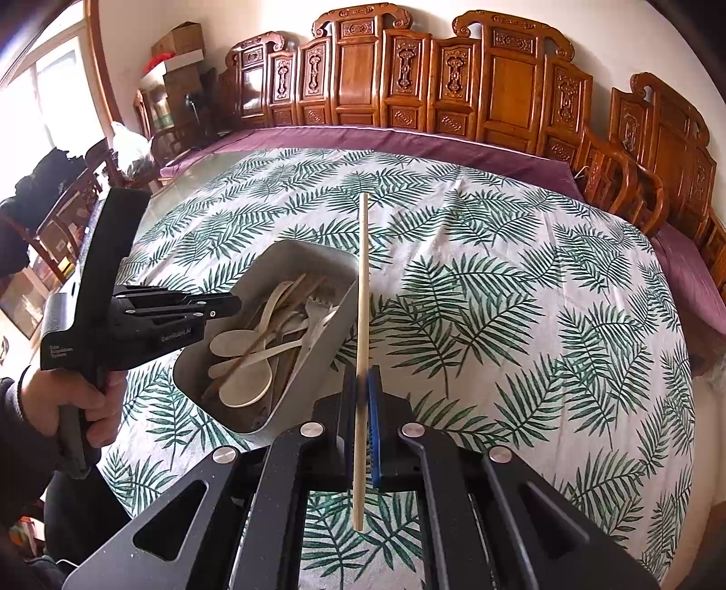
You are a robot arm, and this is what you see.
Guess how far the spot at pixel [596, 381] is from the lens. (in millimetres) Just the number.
223
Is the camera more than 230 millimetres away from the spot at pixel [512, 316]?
yes
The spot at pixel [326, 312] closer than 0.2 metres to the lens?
no
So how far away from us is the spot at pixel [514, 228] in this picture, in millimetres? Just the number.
388
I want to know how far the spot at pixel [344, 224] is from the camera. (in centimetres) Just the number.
41.5
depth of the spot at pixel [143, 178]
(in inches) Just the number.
47.8
